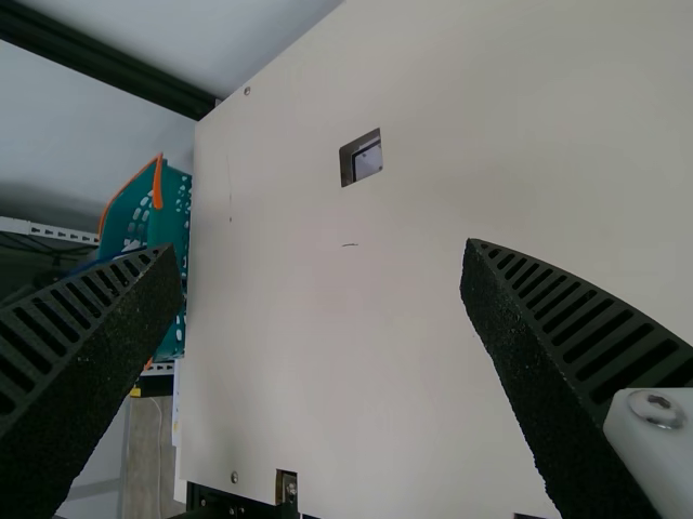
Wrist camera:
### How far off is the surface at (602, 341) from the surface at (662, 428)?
1.9 cm

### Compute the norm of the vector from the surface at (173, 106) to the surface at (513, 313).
78.7 cm

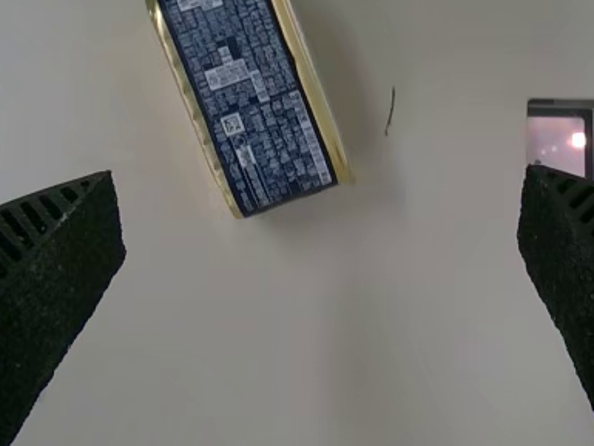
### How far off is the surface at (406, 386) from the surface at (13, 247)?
23.6 cm

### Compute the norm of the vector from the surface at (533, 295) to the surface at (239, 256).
14.9 cm

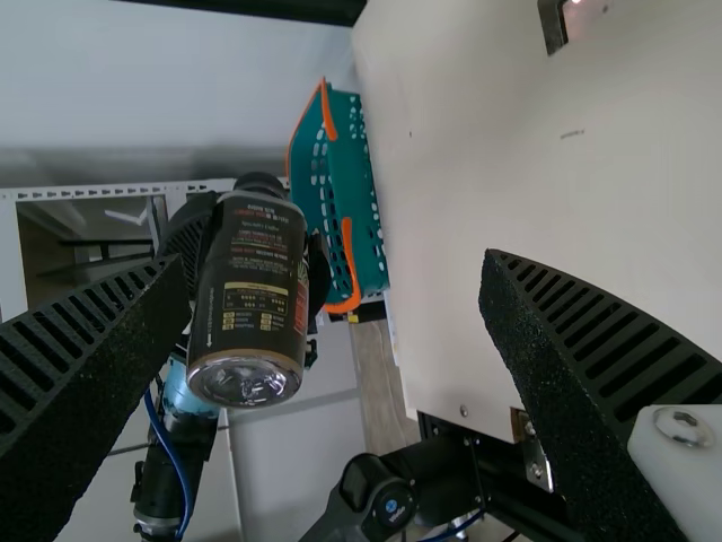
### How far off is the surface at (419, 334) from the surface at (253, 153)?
92.6 cm

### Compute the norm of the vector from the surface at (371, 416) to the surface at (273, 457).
65.0 cm

